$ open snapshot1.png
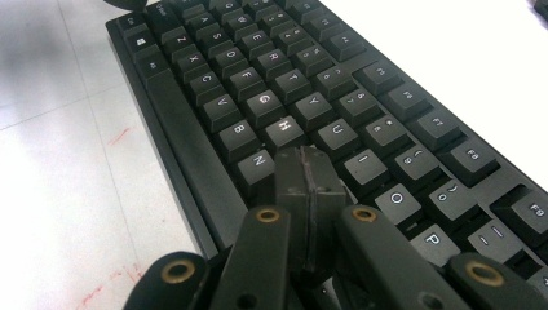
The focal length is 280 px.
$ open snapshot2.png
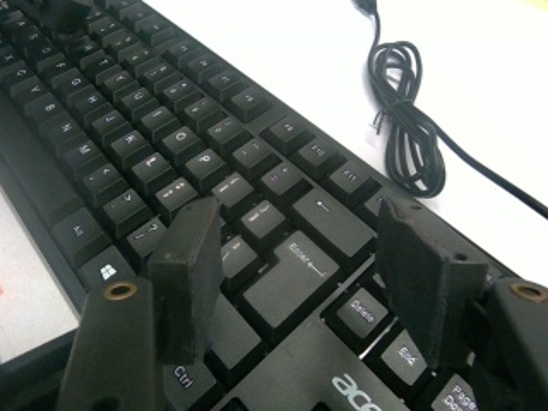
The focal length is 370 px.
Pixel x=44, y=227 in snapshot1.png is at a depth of 129 mm.
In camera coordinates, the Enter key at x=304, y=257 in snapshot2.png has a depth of 138 mm.
